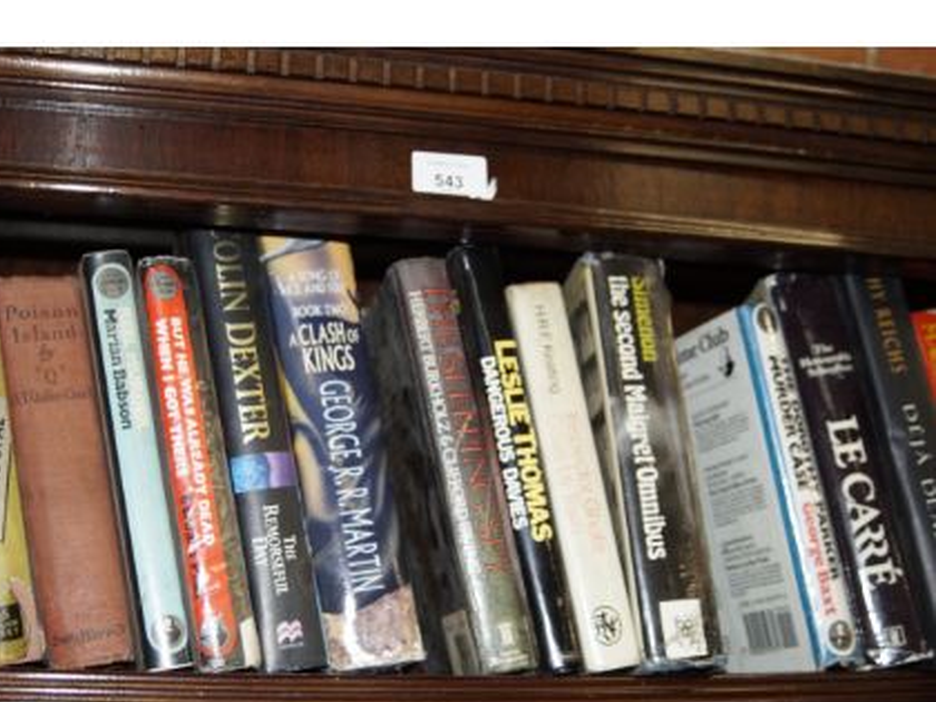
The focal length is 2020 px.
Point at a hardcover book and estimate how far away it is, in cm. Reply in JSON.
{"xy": [259, 451], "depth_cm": 106.9}
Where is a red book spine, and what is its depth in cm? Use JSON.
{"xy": [199, 478], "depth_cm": 105.3}
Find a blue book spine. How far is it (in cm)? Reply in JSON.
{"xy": [342, 457], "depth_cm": 108.6}
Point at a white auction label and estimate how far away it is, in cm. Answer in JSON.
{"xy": [451, 174], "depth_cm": 111.7}
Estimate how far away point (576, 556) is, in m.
1.085
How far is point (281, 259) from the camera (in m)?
1.116
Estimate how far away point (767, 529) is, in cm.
115.0
